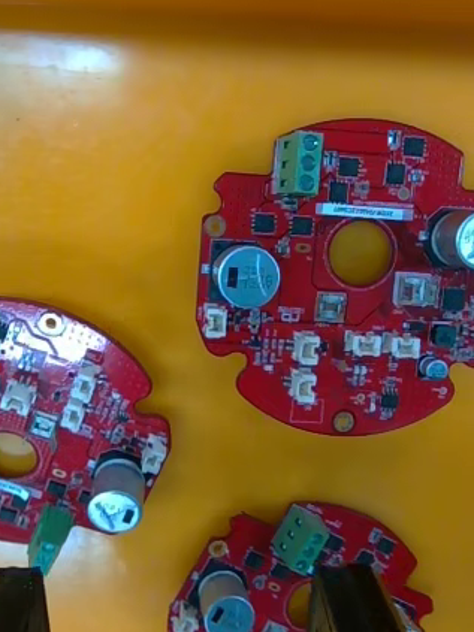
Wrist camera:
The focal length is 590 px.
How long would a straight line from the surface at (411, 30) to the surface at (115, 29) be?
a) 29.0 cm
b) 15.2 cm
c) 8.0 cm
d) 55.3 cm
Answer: c
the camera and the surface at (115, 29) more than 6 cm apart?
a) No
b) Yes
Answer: b
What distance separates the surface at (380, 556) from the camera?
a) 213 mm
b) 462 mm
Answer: a
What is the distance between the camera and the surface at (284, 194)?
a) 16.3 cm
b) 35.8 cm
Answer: a
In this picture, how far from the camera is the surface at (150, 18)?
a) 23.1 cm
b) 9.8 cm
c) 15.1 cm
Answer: c
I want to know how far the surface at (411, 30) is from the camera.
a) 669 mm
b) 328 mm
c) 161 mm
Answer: c
